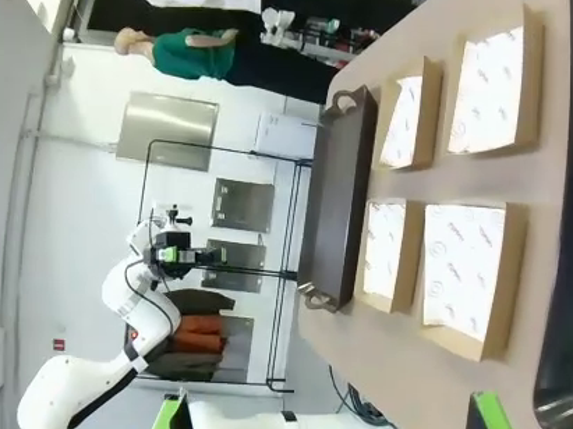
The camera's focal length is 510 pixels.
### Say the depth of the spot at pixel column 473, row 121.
0.51 metres

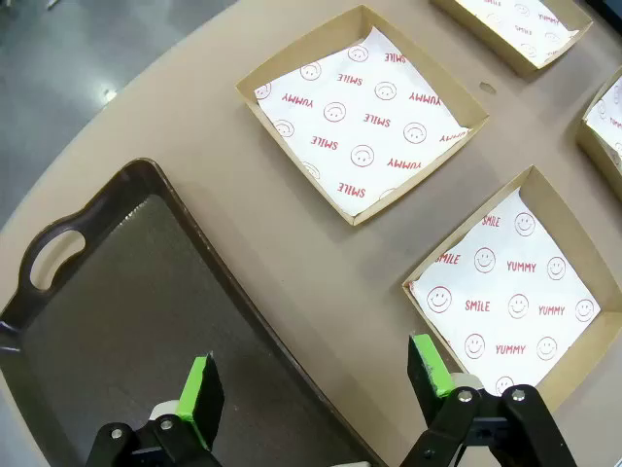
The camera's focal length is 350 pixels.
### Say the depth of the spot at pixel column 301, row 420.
0.23 metres

